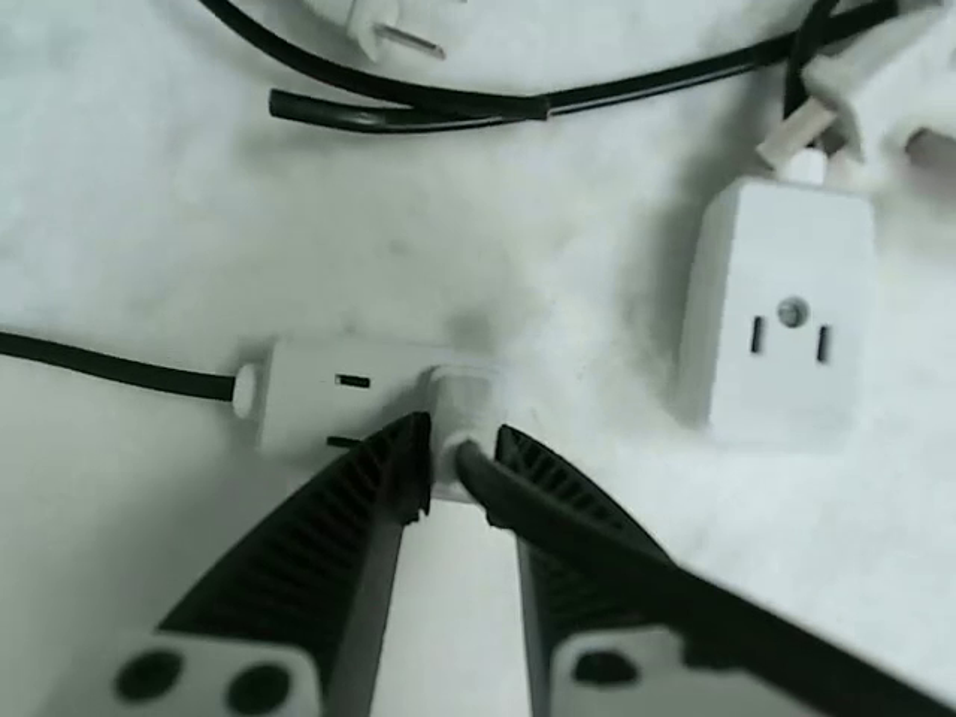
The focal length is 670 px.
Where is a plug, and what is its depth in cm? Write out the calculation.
Position in the image: (784, 262)
Edge pixels: (760, 442), (795, 185)
Apparent size = √((795 − 760)² + (442 − 185)²) = 259 px
True size ≈ 5.1 cm
Distance from the camera = focal length × true size / apparent size = 670 × 5.1 / 259 = 13.2 cm
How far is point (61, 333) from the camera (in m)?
0.144
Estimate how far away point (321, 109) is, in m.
0.126
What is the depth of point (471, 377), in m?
0.134
